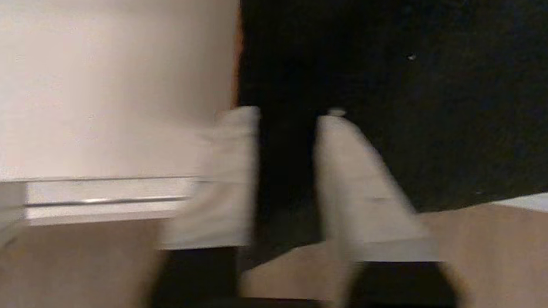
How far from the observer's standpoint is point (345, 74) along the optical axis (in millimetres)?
172

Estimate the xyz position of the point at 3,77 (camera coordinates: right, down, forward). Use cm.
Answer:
(-13.7, -3.9, 18.2)

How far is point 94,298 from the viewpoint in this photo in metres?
0.648

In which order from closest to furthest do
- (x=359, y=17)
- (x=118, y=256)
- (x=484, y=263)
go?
(x=359, y=17), (x=118, y=256), (x=484, y=263)

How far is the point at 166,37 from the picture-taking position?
20.6 centimetres

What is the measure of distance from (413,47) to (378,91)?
0.086ft

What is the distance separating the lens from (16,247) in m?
0.606

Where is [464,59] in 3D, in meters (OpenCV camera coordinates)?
(0.092, -0.046, 0.186)

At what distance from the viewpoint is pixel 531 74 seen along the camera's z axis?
0.195 m

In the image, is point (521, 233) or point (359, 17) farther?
point (521, 233)

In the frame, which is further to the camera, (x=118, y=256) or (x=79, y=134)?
(x=118, y=256)

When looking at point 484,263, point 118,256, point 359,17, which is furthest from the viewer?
point 484,263

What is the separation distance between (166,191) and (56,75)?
19.34 inches

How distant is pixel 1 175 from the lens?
0.594ft

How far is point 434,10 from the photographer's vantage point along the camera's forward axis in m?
0.176

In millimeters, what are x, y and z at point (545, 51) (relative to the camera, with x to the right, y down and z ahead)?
(134, -51, 192)

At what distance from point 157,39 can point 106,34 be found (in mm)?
27

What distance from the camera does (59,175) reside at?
0.189 m

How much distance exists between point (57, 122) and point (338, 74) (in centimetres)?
14.5

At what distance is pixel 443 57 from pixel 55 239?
0.665 metres

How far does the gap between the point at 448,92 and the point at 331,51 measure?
2.57 inches

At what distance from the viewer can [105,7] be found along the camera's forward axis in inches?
7.65

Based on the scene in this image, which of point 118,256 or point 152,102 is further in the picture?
point 118,256
